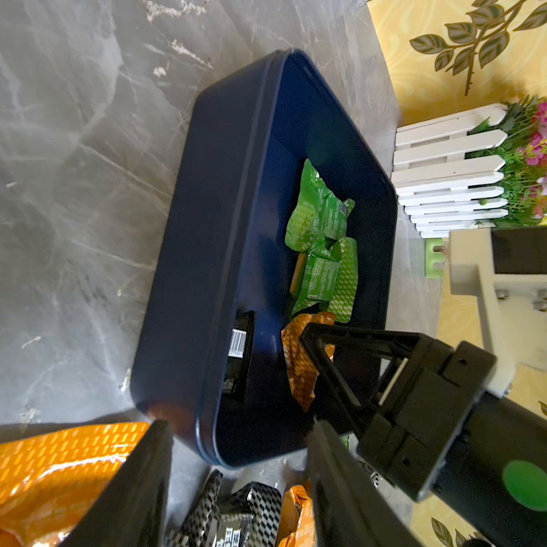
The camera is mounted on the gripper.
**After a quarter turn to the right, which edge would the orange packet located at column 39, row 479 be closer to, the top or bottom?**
top

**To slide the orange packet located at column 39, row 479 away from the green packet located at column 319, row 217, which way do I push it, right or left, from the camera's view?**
left

